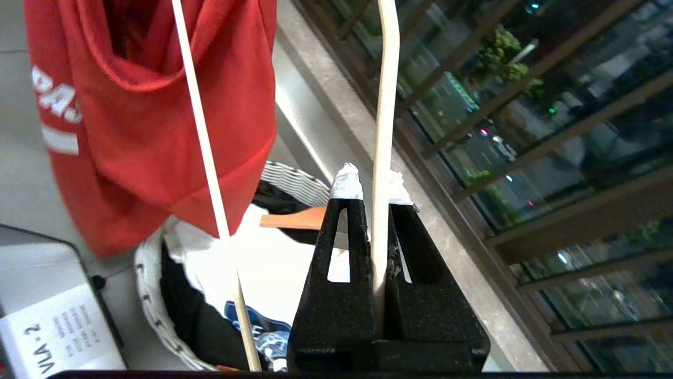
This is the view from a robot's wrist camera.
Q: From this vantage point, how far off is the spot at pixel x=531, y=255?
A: approximately 0.760 metres
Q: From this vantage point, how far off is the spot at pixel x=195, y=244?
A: approximately 0.500 metres
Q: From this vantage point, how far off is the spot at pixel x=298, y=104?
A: approximately 0.967 metres
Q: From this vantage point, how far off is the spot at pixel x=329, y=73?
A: approximately 0.910 metres
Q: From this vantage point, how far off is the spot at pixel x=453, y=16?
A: approximately 0.725 metres
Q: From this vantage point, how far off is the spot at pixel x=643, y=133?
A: approximately 0.599 metres
